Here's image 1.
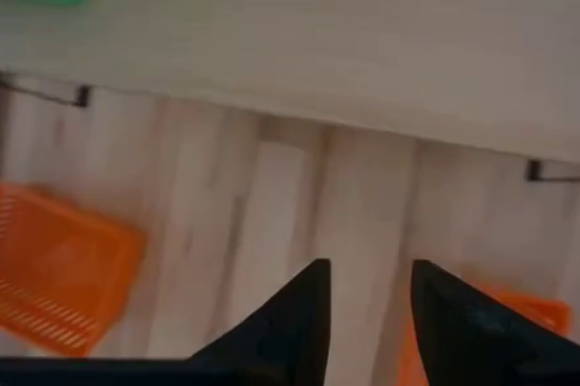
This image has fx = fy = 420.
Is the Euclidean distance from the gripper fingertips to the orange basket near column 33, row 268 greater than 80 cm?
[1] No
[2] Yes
1

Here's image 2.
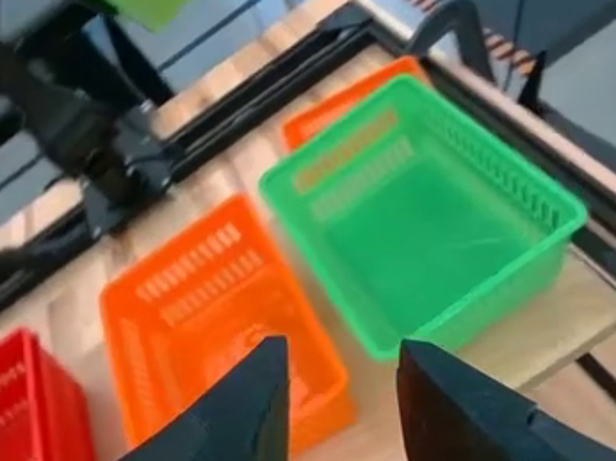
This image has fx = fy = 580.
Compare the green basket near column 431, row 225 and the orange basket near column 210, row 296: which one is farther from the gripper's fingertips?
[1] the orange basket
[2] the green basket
1

